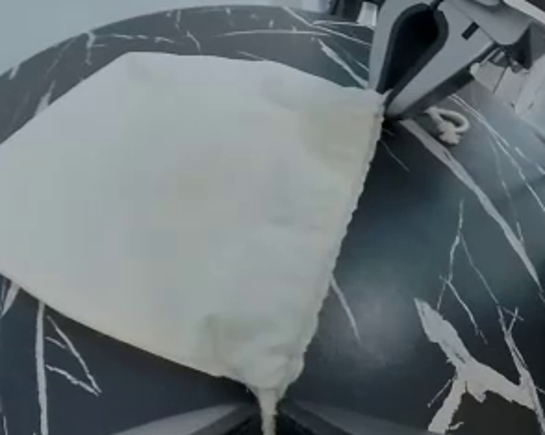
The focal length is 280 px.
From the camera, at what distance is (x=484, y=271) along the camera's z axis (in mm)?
145

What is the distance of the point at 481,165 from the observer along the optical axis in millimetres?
211

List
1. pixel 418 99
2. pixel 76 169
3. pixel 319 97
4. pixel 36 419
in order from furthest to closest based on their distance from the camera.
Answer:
pixel 319 97 → pixel 418 99 → pixel 76 169 → pixel 36 419

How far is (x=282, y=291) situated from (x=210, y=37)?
380 mm

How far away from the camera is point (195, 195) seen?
15.7 cm

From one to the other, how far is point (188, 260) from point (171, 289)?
17 mm

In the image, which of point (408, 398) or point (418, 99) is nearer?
point (408, 398)

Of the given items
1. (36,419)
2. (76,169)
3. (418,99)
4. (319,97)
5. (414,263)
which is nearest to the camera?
(36,419)

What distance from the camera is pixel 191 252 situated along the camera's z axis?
139 millimetres

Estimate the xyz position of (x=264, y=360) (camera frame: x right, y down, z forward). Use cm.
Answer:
(-0.4, 6.3, 11.3)

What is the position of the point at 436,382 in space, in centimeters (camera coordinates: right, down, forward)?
(7.7, 7.4, 10.4)

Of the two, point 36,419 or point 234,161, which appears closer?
point 36,419

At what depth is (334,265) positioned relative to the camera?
14.2 centimetres

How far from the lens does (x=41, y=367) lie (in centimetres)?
9.7

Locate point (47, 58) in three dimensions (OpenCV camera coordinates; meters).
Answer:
(-0.356, -0.272, 0.356)

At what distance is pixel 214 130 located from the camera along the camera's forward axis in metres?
0.190

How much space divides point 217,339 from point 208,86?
0.681ft

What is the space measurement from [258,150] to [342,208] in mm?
64

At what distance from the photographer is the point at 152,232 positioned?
14.4cm

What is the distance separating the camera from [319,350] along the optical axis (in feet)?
0.371

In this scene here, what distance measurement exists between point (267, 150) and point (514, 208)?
7.68 inches

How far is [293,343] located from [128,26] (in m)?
0.566

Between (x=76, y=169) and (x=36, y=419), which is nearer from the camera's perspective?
(x=36, y=419)
